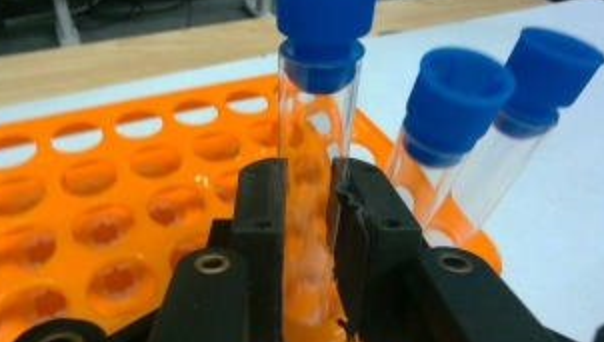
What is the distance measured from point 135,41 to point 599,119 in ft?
1.118

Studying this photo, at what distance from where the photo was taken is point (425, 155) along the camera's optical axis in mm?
89

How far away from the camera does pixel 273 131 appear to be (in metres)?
0.173

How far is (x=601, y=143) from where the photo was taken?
0.284 metres

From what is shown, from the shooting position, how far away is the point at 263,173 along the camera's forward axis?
0.092m

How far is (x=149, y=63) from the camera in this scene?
0.318 m

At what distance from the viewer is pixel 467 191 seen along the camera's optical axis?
0.116m

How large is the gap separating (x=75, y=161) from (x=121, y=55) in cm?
20.9

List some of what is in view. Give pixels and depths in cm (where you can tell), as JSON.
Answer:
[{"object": "orange rack", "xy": [43, 233], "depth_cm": 12.1}, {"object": "clear test tube", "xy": [315, 143]}]

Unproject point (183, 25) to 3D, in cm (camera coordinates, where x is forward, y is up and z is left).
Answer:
(165.3, 56.4, 46.0)

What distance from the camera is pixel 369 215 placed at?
7.7 centimetres

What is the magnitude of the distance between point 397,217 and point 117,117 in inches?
4.86

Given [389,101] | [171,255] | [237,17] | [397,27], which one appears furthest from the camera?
[237,17]

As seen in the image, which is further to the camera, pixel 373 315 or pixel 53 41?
pixel 53 41

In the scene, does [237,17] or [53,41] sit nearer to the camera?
[53,41]

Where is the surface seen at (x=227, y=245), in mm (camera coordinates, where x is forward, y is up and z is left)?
(81, -14, 14)

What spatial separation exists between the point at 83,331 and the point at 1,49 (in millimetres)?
1712

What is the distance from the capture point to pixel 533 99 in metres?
0.093
